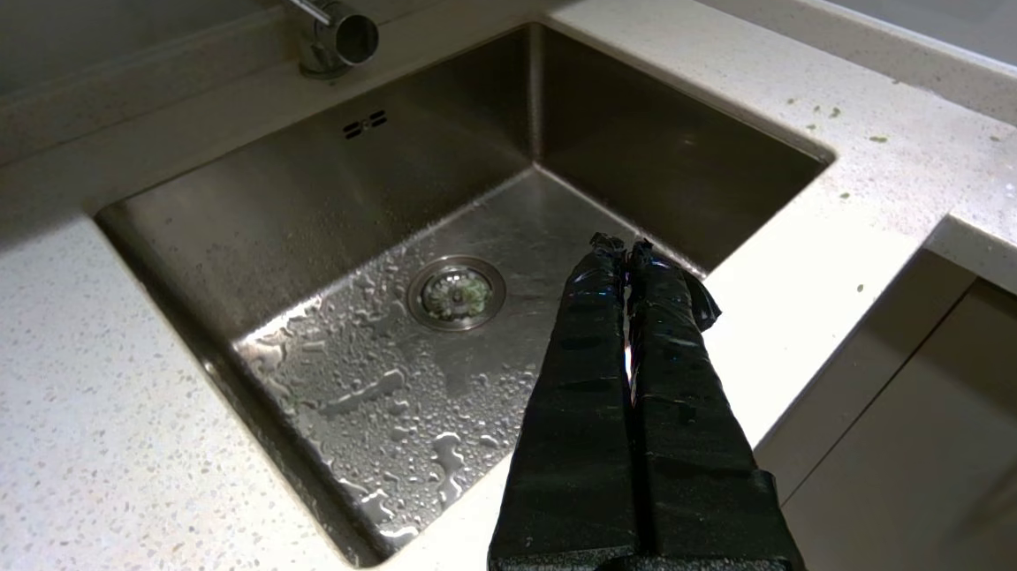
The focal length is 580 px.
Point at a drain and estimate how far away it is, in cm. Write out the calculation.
Position in the image: (455, 295)
Endpoints: (407, 293), (505, 293)
Size in the image = 505 − 407 = 98 px
Physical size ≈ 11.4 cm
Depth = focal length × physical size ÷ size in the image = 580 × 11.4 ÷ 98 = 67.5 cm
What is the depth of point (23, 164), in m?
0.48
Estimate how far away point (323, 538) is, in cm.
29.3
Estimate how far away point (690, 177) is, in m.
0.64
